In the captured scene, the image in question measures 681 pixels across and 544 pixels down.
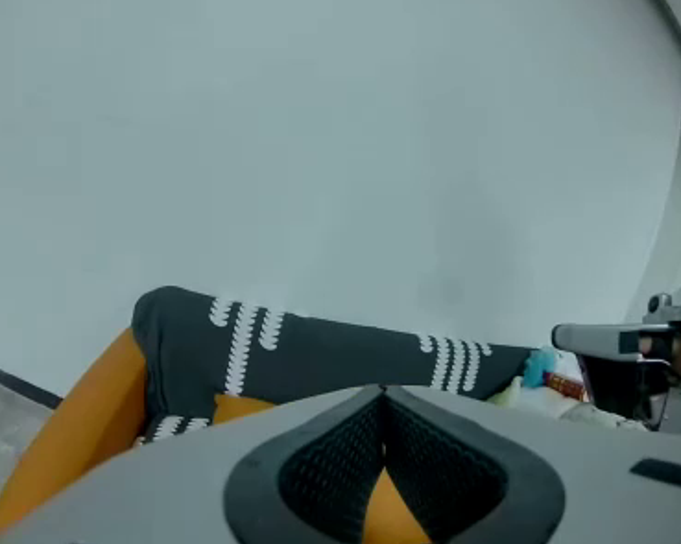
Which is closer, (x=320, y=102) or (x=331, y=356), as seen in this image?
(x=320, y=102)

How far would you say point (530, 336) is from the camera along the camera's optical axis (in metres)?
0.987

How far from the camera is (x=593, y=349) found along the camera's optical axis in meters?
0.181

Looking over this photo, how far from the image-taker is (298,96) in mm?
605

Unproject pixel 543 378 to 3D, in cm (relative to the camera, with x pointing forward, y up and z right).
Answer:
(86.8, -42.8, 76.3)

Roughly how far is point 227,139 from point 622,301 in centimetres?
204.0

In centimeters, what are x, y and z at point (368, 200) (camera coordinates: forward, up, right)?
(71.0, 18.9, 7.1)

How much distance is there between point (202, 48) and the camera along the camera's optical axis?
528mm

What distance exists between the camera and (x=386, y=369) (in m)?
0.782

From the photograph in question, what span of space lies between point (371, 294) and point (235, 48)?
733 millimetres

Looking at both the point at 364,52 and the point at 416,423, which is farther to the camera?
the point at 364,52

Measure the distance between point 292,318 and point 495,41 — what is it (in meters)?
1.044

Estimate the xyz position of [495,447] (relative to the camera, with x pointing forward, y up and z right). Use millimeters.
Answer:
(55, -44, 36)

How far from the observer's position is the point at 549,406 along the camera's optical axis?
70.9 centimetres

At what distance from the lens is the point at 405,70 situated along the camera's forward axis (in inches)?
24.51

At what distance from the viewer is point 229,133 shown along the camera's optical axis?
0.605 metres

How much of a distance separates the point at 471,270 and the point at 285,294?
581 mm

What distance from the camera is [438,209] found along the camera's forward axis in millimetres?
755

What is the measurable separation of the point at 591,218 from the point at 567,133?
1.329ft

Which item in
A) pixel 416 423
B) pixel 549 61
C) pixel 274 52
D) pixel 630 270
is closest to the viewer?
pixel 416 423

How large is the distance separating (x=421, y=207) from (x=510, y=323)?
60.5 centimetres

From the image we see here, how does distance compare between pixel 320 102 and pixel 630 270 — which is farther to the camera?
pixel 630 270

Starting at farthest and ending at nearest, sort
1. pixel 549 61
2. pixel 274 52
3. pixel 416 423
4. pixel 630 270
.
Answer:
pixel 630 270 → pixel 549 61 → pixel 274 52 → pixel 416 423
